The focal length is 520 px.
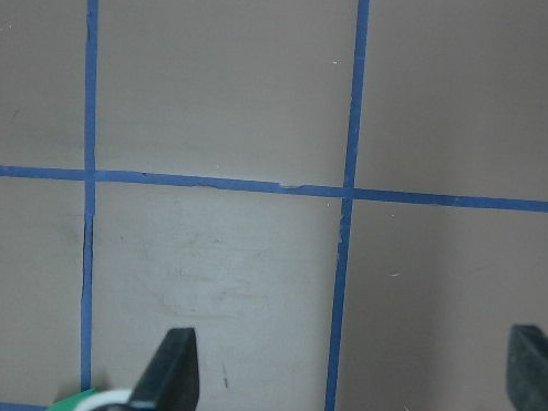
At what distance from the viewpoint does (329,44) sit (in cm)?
45.9

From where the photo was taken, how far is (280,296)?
0.490 m

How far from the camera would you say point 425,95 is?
45.6 cm

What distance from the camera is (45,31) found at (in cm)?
48.2

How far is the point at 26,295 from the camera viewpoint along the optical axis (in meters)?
0.513

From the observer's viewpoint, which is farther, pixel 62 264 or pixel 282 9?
pixel 62 264

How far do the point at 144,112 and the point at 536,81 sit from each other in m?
0.353

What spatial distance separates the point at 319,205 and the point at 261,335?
0.136 m

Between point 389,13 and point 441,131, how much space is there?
11.3cm

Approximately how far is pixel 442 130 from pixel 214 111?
207 millimetres

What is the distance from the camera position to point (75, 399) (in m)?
0.510

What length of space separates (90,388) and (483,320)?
38.6 centimetres

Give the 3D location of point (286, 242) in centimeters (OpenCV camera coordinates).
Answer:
(1.2, 3.4, 48.3)

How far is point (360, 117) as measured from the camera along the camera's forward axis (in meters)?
0.464

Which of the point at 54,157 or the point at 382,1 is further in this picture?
the point at 54,157

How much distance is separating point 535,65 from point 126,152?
0.376 meters

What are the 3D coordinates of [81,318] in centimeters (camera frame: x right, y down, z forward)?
(-18.4, 10.9, 51.1)

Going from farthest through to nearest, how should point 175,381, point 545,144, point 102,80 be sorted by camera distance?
point 102,80 → point 545,144 → point 175,381

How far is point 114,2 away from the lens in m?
0.473

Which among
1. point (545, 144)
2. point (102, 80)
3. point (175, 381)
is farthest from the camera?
point (102, 80)

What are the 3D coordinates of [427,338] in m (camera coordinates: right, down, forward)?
(0.146, 0.126, 0.481)

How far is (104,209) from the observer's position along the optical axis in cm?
49.6

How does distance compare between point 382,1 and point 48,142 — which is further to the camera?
point 48,142
